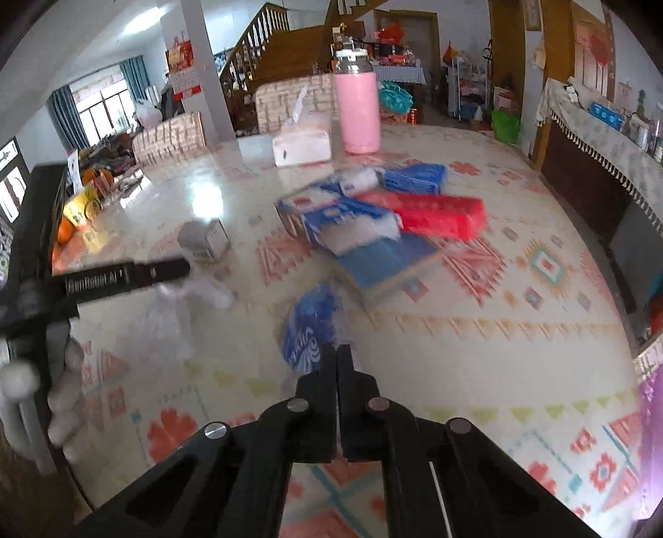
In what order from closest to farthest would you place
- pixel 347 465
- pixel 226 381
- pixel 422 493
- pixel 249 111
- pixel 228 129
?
pixel 422 493
pixel 347 465
pixel 226 381
pixel 228 129
pixel 249 111

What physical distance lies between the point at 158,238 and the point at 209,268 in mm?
153

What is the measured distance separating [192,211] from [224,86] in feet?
10.79

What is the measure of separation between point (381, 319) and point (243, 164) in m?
0.43

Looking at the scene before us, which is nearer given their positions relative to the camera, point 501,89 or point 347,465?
point 347,465

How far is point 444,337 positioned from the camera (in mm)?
176

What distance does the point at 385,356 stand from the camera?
17.3 centimetres

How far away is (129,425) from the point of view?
0.14 m

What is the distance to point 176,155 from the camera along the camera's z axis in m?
0.71

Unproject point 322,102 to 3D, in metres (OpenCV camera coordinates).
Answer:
(-0.029, -0.582, 0.781)

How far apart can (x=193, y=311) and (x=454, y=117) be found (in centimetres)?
404.6

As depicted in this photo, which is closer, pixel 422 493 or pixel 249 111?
pixel 422 493

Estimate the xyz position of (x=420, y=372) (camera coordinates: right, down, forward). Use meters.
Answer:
(0.061, 0.070, 0.161)

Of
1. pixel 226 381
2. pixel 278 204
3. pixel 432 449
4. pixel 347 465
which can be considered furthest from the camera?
pixel 278 204

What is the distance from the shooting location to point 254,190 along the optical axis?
0.38 meters

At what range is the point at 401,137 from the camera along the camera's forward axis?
1.547 feet

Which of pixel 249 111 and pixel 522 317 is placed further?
pixel 249 111

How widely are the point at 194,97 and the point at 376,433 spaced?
10.285 ft

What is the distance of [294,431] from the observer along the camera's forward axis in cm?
6.7

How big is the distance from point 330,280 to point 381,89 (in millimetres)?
2502

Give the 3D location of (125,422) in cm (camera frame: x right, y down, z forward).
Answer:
(-18.1, 13.1, 14.5)

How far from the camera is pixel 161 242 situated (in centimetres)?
32.4

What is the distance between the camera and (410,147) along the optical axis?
431 mm
